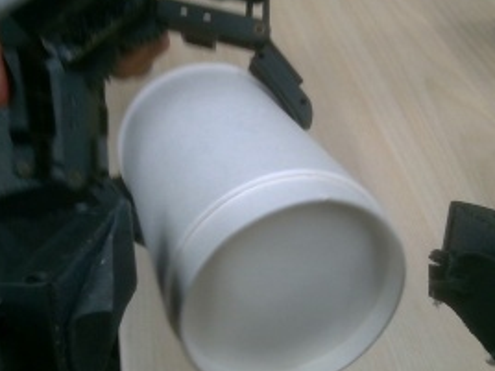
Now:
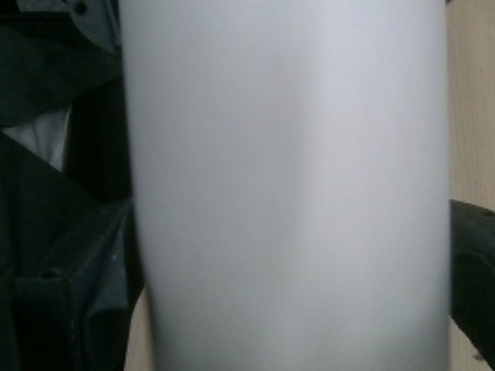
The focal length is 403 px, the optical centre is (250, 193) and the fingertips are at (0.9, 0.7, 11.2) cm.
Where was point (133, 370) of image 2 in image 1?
out of view
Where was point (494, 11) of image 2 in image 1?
[344, 101]
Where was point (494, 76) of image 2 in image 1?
[359, 147]
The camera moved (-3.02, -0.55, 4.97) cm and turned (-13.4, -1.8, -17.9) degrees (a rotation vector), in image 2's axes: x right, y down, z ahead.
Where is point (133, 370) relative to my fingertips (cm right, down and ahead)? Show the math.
Match in image 1: out of view, so can't triangulate
Estimated depth ≈ 15.9 cm
Right of the camera = (x − centre x) × depth / focal length = (133 − 250) × 15.9 / 403 = -4.6 cm
Down from the camera = (y − centre y) × depth / focal length = (370 − 193) × 15.9 / 403 = 7.0 cm
From the fingertips = (right, down, depth) − fingertips = (-4.6, 7.0, 15.9) − (0.9, 0.7, 11.2) = (-5.5, 6.3, 4.7) cm
Between the fingers? no
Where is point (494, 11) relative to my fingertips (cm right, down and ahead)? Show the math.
Match in image 1: (344, 101)
Lens distortion: small
With the camera's turn undone = (344, 101) rotated by (13.4, 1.8, 17.9) degrees = (406, 34)
Disparity in x = 406 − 494 = -88 px
Pixels from centre = 406 − 250 = 156 px
Depth = (focal length × move right − pixels from centre × move ahead) / disparity = (403 × (-3.02) − 156 × 4.97) / (-88) = (-1217.06 − 775.32) / (-88) = -1992.38 / (-88) = 22.6 cm
Right of the camera ≈ 13.8 cm
Down from the camera ≈ -10.4 cm
From the fingertips = (right, down, depth) − fingertips = (13.8, -10.4, 22.6) − (0.9, 0.7, 11.2) = (12.9, -11.1, 11.4) cm
Between the fingers? no
